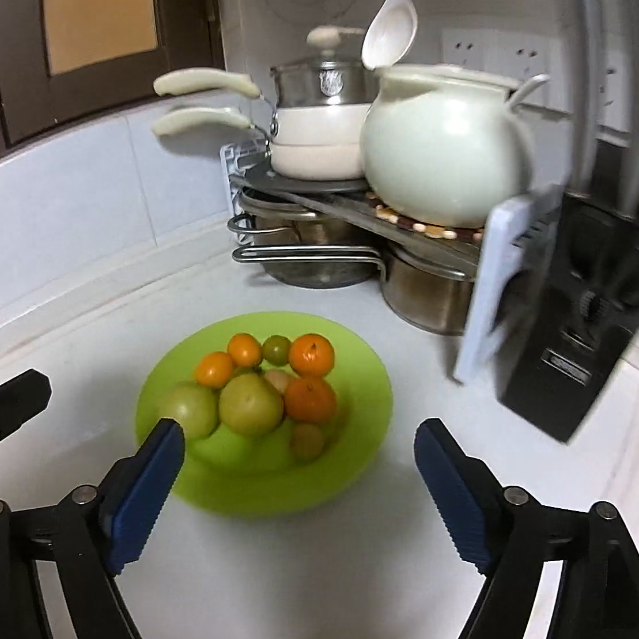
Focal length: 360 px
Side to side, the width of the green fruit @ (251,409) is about 0.05 metres.
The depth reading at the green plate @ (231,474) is 0.25 metres.
